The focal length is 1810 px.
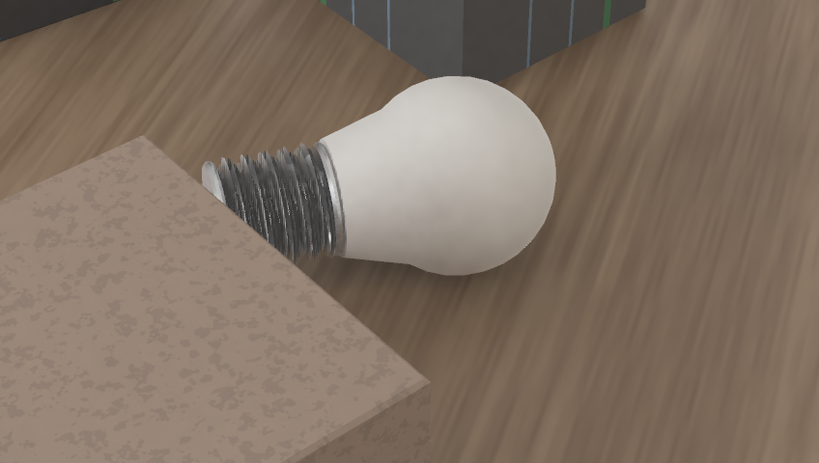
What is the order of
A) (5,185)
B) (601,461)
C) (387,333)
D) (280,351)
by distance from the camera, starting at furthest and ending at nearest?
(5,185)
(387,333)
(601,461)
(280,351)

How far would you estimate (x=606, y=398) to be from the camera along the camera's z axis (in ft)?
1.231

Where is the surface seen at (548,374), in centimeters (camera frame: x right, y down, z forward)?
(2.9, 3.0, 38.0)

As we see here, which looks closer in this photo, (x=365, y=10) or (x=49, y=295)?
(x=49, y=295)

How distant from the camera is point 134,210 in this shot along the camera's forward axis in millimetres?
318

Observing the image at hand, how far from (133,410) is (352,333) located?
0.038 meters

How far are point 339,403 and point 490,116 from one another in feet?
0.371

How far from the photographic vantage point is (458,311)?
15.56 inches

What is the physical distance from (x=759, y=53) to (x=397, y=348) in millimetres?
143

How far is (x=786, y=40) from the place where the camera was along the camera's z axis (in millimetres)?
473

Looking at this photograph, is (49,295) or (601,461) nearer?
(49,295)

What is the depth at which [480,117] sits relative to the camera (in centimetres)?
37.8

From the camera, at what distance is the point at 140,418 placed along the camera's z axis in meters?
0.280

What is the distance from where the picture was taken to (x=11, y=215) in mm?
317

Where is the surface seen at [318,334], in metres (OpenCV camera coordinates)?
(-0.015, 0.017, 0.294)

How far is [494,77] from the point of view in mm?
456

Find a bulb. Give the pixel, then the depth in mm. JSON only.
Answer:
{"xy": [406, 182], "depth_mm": 377}

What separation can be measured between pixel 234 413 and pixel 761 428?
0.133 m
